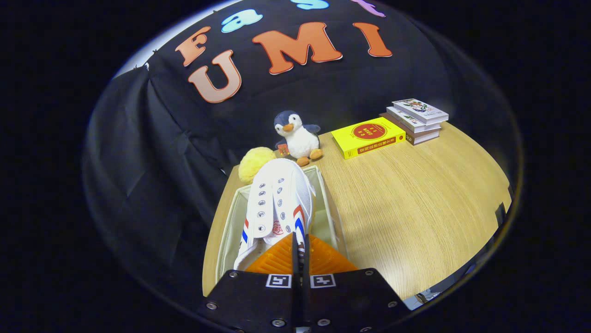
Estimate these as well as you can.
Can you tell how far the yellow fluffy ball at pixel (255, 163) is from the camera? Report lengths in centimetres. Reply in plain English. In this image, the depth of the yellow fluffy ball at pixel (255, 163) is roughly 50.3 centimetres.
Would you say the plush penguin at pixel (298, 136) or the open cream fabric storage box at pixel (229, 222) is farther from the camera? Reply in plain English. In terms of distance to the camera, between the plush penguin at pixel (298, 136) and the open cream fabric storage box at pixel (229, 222) the larger belongs to the plush penguin.
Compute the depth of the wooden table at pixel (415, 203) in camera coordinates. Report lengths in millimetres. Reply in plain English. The wooden table at pixel (415, 203) lies at roughly 290 millimetres from the camera.
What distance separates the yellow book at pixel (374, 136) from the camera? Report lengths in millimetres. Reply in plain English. The z-distance from the camera to the yellow book at pixel (374, 136) is 499 millimetres.
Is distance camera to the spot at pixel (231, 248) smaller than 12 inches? Yes
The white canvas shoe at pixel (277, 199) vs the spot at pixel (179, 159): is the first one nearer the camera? Yes
